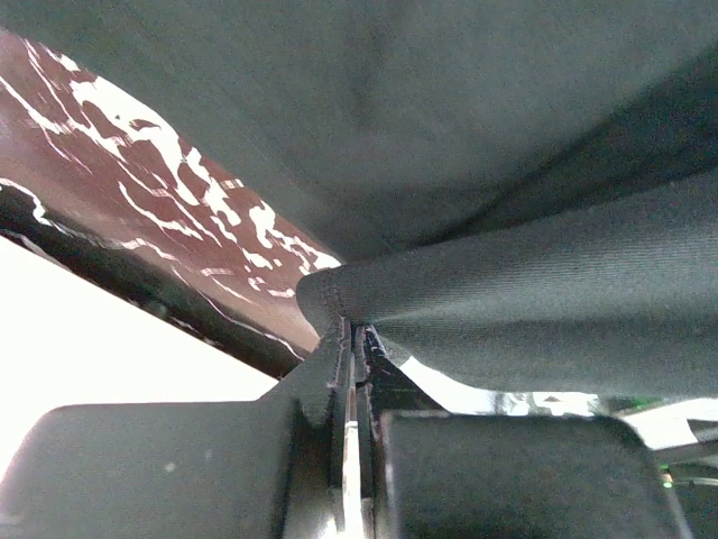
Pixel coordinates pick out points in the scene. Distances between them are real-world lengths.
distance from the spot at (x=250, y=243) to the spot at (x=628, y=124) is roughly 6.0 inches
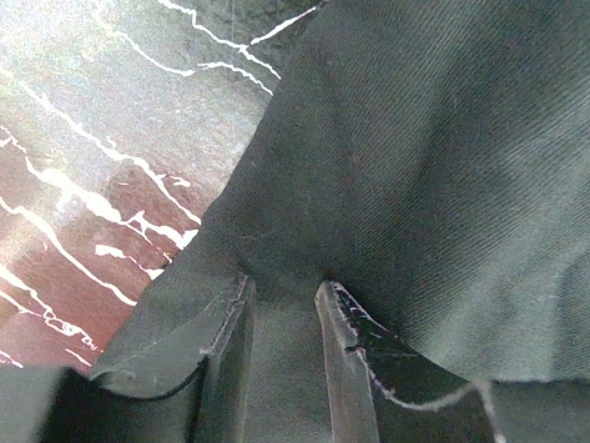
distance from the spot at (x=418, y=350) to the spot at (x=203, y=130) is roughly 3.5 inches
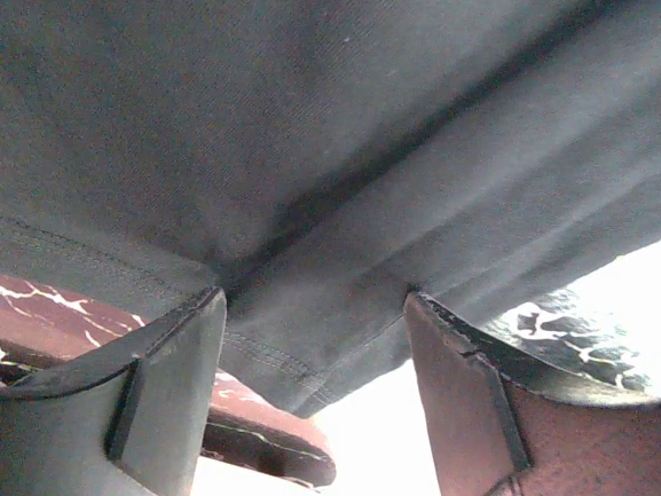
distance from the spot at (x=603, y=123) to the spot at (x=611, y=173) is roughly 0.6 inches
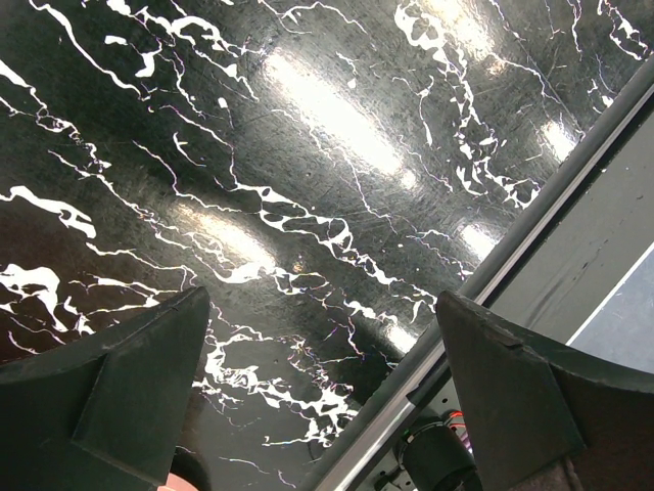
distance from the spot at (x=153, y=458) to the spot at (x=342, y=273) is roughly 9.2 inches
